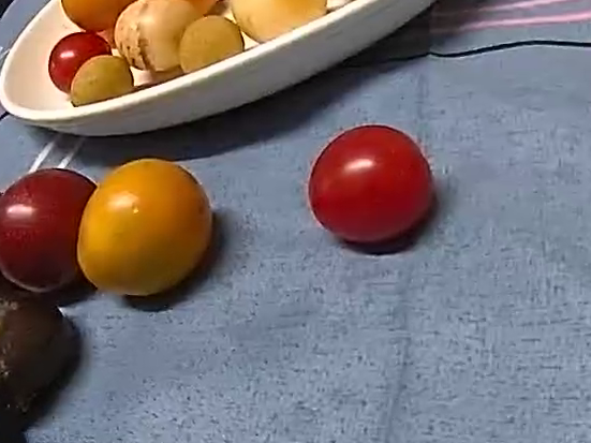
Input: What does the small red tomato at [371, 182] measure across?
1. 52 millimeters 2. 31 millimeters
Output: 2
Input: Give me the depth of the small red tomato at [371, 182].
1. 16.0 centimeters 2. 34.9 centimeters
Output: 1
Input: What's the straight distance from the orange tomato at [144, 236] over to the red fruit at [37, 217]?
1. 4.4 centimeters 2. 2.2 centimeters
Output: 1
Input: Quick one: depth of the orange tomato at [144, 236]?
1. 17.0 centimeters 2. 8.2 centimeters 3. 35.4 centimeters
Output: 1
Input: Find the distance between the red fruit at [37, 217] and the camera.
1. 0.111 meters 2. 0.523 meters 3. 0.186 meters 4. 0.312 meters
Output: 3
